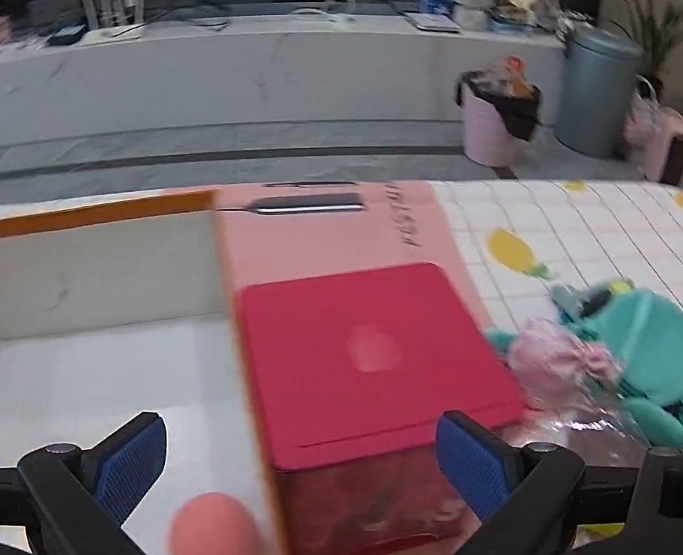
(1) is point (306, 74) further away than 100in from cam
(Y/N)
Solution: N
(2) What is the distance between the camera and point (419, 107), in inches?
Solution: 67in
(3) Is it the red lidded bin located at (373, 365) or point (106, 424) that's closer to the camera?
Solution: the red lidded bin located at (373, 365)
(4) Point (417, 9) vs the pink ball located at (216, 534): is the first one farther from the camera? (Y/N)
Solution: Y
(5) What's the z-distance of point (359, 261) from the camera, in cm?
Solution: 48cm
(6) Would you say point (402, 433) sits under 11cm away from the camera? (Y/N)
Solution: N
